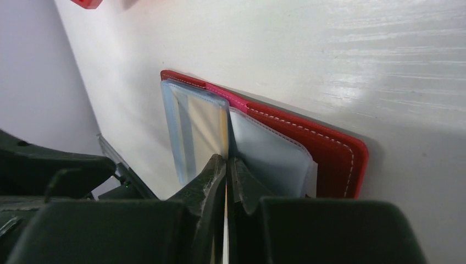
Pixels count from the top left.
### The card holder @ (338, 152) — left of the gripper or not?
Nope

